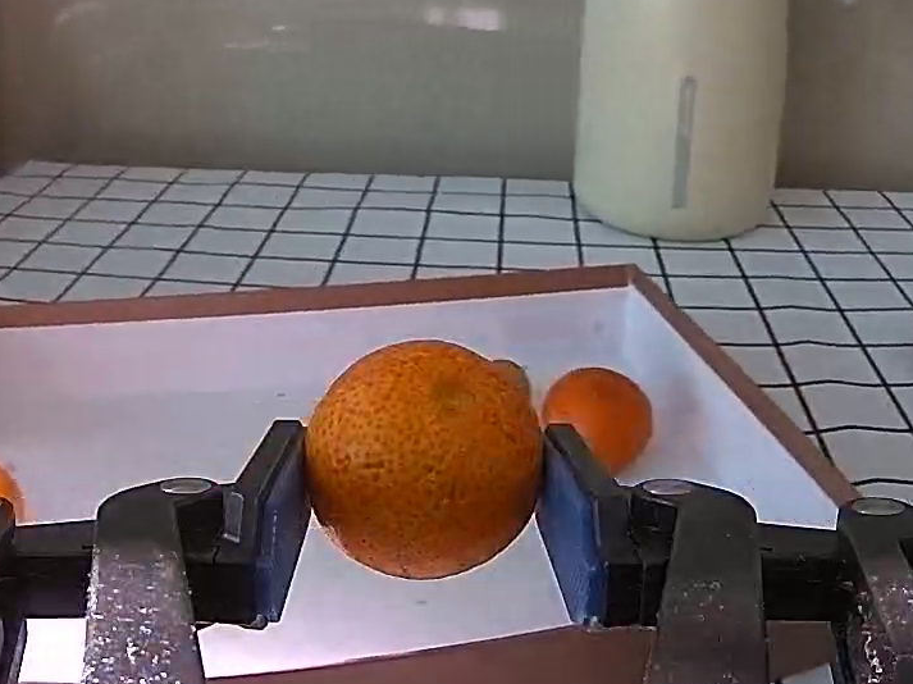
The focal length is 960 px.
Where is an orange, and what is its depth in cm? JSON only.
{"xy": [423, 442], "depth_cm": 12.9}
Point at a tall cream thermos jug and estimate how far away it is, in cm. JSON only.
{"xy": [685, 9], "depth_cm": 52.8}
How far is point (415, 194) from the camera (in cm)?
65.5
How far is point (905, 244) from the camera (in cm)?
56.9
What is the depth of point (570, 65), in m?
0.683
